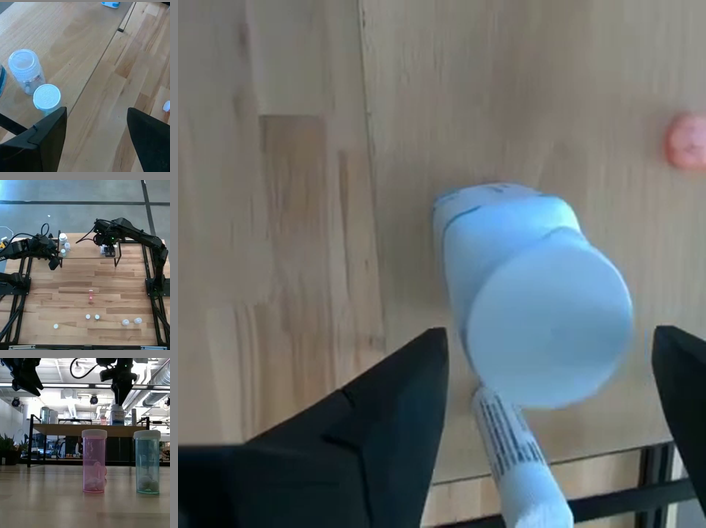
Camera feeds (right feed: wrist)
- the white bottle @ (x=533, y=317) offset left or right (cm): left by 0.6
